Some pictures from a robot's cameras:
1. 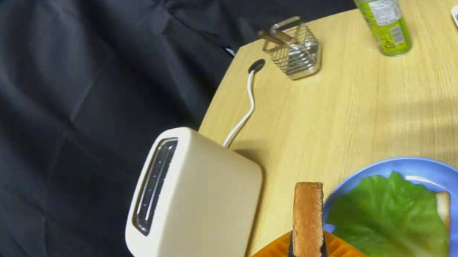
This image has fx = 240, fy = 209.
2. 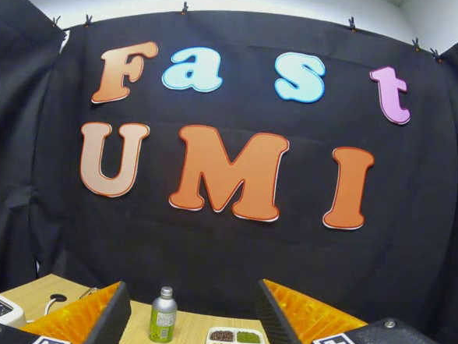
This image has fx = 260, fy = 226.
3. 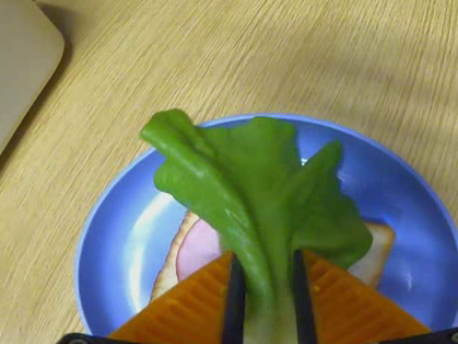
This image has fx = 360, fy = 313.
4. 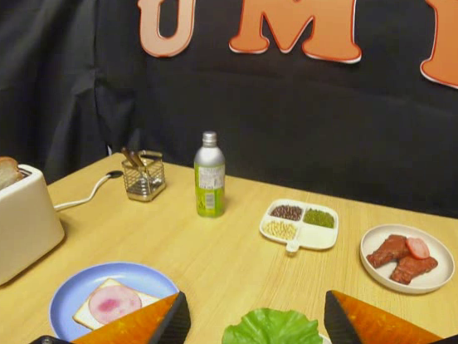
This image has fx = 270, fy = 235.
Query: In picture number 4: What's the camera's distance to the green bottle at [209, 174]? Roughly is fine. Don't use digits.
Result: Twenty-two inches
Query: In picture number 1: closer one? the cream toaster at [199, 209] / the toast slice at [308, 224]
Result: The toast slice
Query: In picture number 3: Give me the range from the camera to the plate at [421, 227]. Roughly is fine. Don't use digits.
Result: Seven inches
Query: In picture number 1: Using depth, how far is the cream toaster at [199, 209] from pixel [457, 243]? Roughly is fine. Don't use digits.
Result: Twelve inches
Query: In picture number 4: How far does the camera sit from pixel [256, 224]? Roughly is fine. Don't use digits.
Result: Twenty-two inches
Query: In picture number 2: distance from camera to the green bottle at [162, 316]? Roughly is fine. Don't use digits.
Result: Twenty inches
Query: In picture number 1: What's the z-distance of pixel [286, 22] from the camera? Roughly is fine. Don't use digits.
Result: Seventeen inches
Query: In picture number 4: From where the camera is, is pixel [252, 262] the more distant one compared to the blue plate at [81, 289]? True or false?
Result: True
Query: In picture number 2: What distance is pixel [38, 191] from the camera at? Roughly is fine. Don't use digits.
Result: Thirty-seven inches
